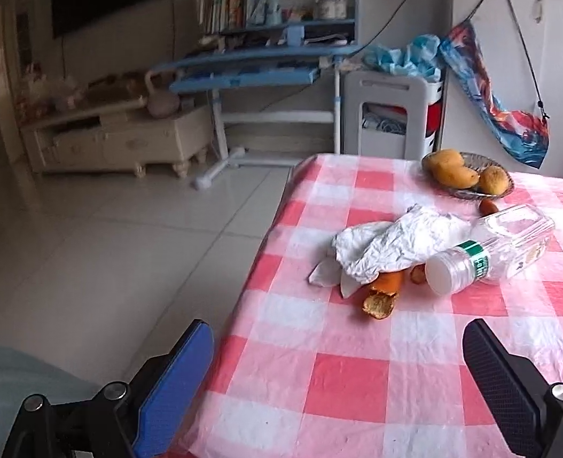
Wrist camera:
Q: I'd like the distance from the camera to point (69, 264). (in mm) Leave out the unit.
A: 1130
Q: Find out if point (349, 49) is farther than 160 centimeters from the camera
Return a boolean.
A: False
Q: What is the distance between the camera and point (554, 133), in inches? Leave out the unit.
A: 40.4
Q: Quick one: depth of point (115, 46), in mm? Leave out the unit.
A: 1703
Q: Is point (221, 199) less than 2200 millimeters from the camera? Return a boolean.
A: True
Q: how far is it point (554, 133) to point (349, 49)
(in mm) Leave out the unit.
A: 982
